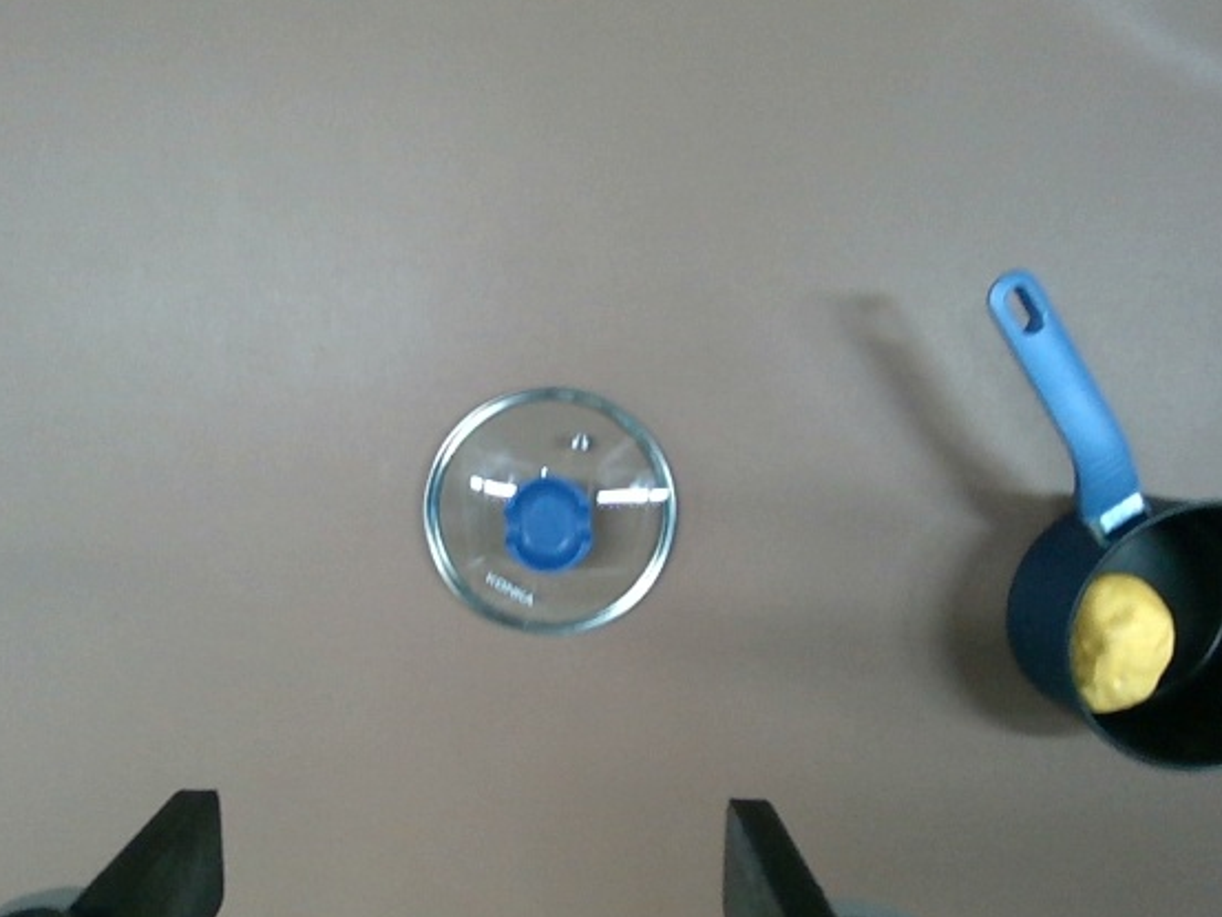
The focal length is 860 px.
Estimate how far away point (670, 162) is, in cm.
56.4
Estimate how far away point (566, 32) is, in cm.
55.4
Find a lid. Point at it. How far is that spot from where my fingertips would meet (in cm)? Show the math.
Where the fingertips would meet: pixel (474, 848), depth ≈ 16.4 cm
Lid: pixel (549, 513), depth ≈ 53.9 cm
Forward = object depth - fingertip depth = 53.9 - 16.4 = 37.5 cm
Right of the fingertips ≈ 2.3 cm
Down from the fingertips ≈ -6.9 cm
Straight-line distance = √(forward² + right² + down²) = √(37.5² + 2.3² + (-6.9)²) = 38.2 cm
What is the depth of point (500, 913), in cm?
64.6
